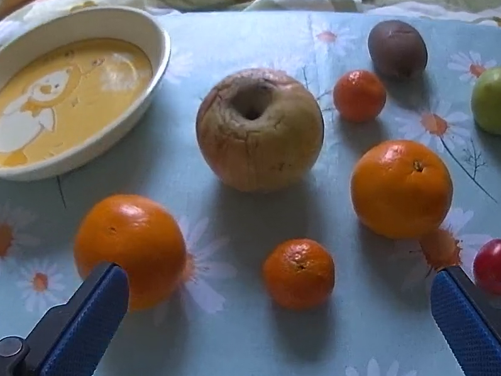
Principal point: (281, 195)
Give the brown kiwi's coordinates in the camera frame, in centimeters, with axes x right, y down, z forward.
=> [9.2, -8.7, 28.8]
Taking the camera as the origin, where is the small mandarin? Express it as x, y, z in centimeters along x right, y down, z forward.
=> [0.8, 5.4, 17.7]
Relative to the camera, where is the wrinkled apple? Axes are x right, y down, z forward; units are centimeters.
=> [-1.1, -1.4, 19.8]
